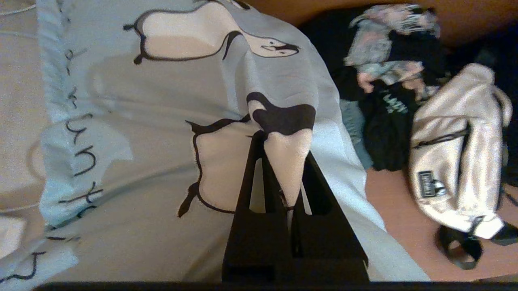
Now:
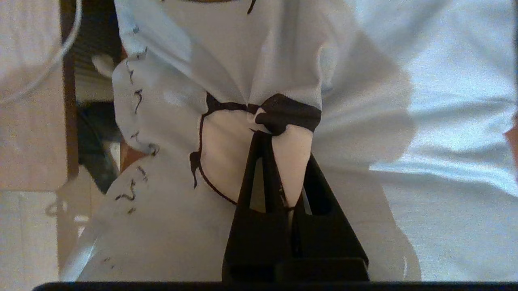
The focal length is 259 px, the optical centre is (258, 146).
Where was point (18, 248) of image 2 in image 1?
out of view
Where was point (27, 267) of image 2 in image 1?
out of view
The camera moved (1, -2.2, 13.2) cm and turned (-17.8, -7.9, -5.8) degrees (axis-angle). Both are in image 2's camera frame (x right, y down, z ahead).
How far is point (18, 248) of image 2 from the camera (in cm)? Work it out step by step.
Match in image 1: out of view, so can't triangulate
Depth by eye ≈ 75.0 cm
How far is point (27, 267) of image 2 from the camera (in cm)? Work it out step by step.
Match in image 1: out of view, so can't triangulate
Depth by eye ≈ 76.6 cm
